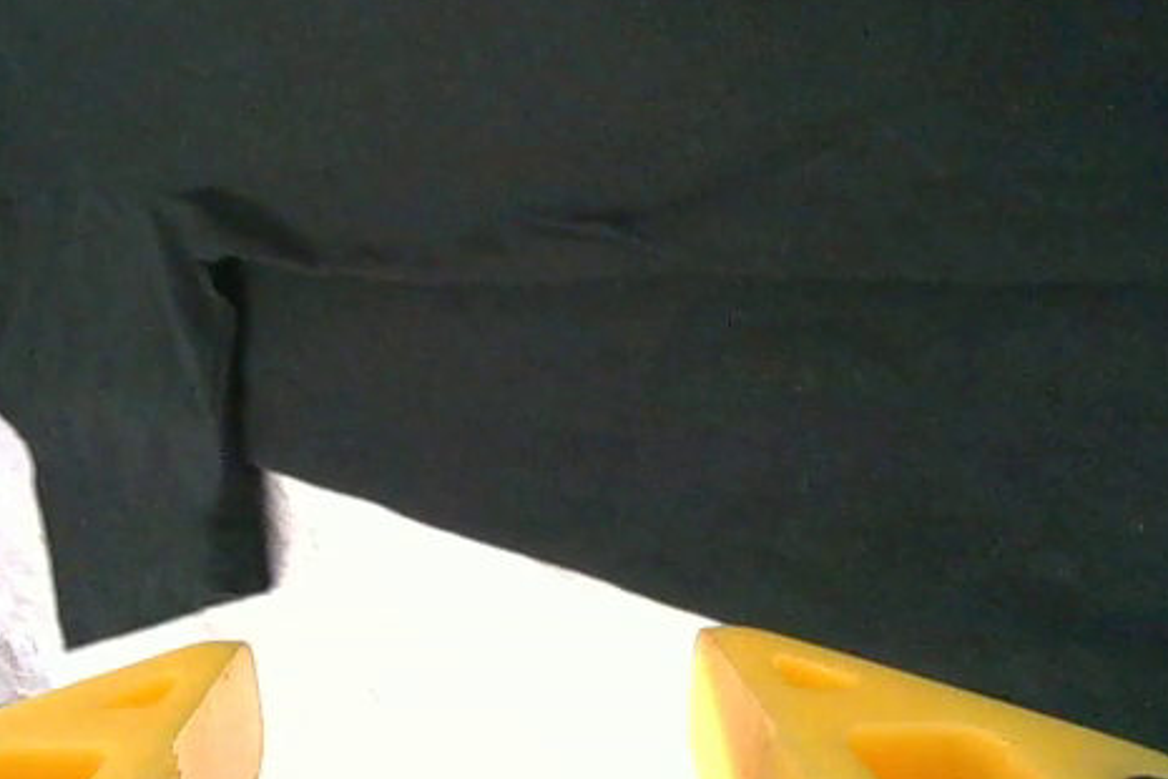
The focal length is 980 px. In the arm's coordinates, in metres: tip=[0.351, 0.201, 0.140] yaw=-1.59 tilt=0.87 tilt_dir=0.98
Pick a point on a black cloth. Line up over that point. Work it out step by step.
Black cloth: pixel (669, 149)
Spot straight below the gripper: (940, 485)
Offset right in the image ≈ -0.055 m
Offset up in the image ≈ 0.068 m
Image right, in the arm's axes = (cos(yaw), sin(yaw)) = (cos(-1.59), sin(-1.59)) = (-0.019, -1.000)
Image up, in the arm's axes = (-sin(yaw), cos(yaw)) = (1.000, -0.019)
Move = offset right * image right + offset up * image up = -0.055 * (-0.019, -1.000) + 0.068 * (1.000, -0.019) = (0.069, 0.054) m
Target = tip + move = (0.351, 0.201) + (0.069, 0.054) = (0.420, 0.255) m
Length of the move = sqrt(0.069^2 + 0.054^2) = 0.088 m
Lined up already (within 0.02 m)? 0.088 >= 0.02, so no
